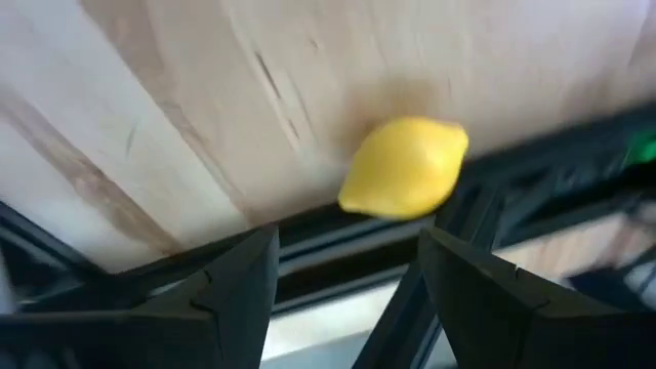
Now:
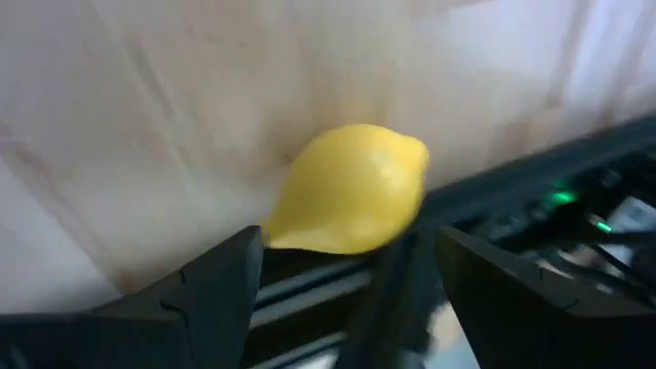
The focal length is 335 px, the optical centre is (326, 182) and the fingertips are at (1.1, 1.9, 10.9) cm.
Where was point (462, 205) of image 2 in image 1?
[526, 163]
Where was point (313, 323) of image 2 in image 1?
[386, 256]
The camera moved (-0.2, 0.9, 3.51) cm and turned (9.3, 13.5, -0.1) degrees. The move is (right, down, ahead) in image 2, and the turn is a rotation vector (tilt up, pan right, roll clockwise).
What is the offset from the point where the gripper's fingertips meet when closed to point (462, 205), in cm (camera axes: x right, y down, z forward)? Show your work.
In image 1: (526, 163)
Lens distortion: small
Without the rotation = (526, 163) rotated by (-9.3, -13.5, 0.1) degrees = (431, 217)
Shift in x = 431 - 462 = -31 px
Pixels from centre = 431 - 326 = 105 px
Depth = (focal length × move right - pixels from centre × move ahead) / shift = (335 × (-0.2) - 105 × 3.51) / (-31) = (-67 - 368.55) / (-31) = -435.55 / (-31) = 14.1 cm
Right of the camera = (x - centre x) × depth / focal length = (462 - 326) × 14.1 / 335 = 5.7 cm
Down from the camera = (y - centre y) × depth / focal length = (205 - 182) × 14.1 / 335 = 1.0 cm
From the fingertips = (right, down, depth) - fingertips = (5.7, 1.0, 14.1) - (1.1, 1.9, 10.9) = (4.6, -0.9, 3.2) cm
Between the fingers? no
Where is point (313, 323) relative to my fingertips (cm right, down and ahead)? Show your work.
In image 1: (386, 256)
Lens distortion: small
Without the rotation = (386, 256) rotated by (-9.3, -13.5, 0.1) degrees = (307, 314)
Shift in y = 314 - 323 = -9 px, too small to triangulate
Estimated depth ≈ 14.8 cm
Right of the camera = (x - centre x) × depth / focal length = (313 - 326) × 14.8 / 335 = -0.6 cm
Down from the camera = (y - centre y) × depth / focal length = (323 - 182) × 14.8 / 335 = 6.2 cm
From the fingertips = (right, down, depth) - fingertips = (-0.6, 6.2, 14.8) - (1.1, 1.9, 10.9) = (-1.7, 4.3, 3.9) cm
Between the fingers? no
